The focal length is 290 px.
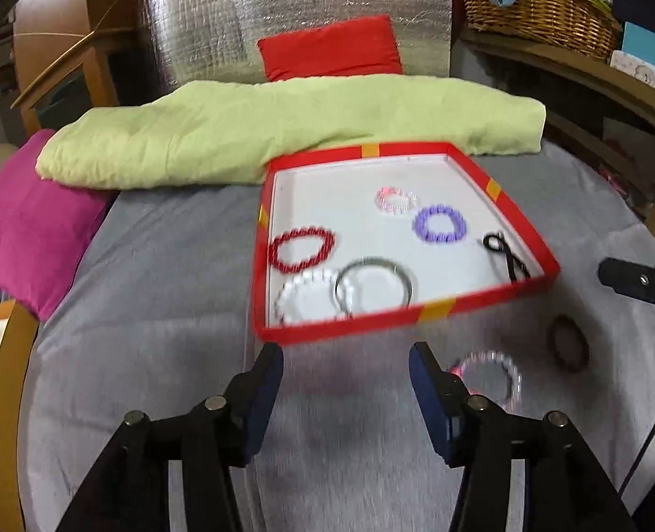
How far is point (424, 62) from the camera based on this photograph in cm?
72.9

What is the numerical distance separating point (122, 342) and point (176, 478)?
148 mm

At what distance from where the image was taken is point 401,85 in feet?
1.355

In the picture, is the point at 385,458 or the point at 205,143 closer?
the point at 385,458

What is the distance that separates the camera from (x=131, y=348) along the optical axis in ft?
0.725

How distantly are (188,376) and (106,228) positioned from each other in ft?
1.079

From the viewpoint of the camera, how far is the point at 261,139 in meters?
0.336

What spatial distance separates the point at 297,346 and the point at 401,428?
9.8cm

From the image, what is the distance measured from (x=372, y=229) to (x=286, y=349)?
0.477 ft

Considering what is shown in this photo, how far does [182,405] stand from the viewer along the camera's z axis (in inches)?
7.20

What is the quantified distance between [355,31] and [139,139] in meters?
0.696

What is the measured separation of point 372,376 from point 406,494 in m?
0.087

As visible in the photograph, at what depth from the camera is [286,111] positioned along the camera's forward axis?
0.346 metres

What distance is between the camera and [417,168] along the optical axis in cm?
36.1

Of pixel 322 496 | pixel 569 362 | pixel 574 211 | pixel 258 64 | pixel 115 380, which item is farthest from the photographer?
pixel 258 64

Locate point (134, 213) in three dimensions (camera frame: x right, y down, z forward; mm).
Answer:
(-307, -85, 375)

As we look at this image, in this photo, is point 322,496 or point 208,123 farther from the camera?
point 208,123

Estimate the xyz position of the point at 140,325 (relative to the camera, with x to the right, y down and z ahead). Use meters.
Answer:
(-0.188, 0.058, 0.238)

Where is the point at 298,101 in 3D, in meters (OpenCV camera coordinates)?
(-0.045, -0.237, 0.362)

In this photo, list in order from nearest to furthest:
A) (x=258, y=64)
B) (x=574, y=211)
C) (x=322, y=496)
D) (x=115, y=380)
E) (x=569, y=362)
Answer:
1. (x=322, y=496)
2. (x=569, y=362)
3. (x=115, y=380)
4. (x=574, y=211)
5. (x=258, y=64)

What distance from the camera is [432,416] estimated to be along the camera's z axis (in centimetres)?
7.8

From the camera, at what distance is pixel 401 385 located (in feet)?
0.587

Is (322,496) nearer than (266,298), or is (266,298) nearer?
(322,496)
